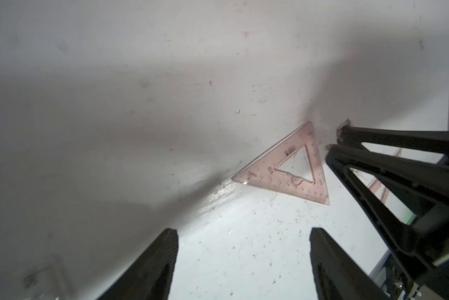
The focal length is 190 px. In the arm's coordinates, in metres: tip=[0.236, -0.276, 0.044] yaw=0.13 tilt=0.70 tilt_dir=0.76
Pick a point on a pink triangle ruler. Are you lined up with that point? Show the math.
Pink triangle ruler: pixel (283, 185)
Spot straight below the gripper: (217, 209)
Offset right in the image ~ 0.060 m
Offset up in the image ~ 0.003 m
Image right, in the arm's axes = (cos(yaw), sin(yaw)) = (cos(0.13), sin(0.13)) = (0.992, 0.130)
Image up, in the arm's axes = (-sin(yaw), cos(yaw)) = (-0.130, 0.992)
Move = offset right * image right + offset up * image up = 0.060 * (0.992, 0.130) + 0.003 * (-0.130, 0.992) = (0.059, 0.011) m
Target = tip + move = (0.236, -0.276) + (0.059, 0.011) = (0.295, -0.265) m
Distance to move = sqrt(0.059**2 + 0.011**2) = 0.060 m
Lined up (within 0.02 m)? 0.060 >= 0.02, so no
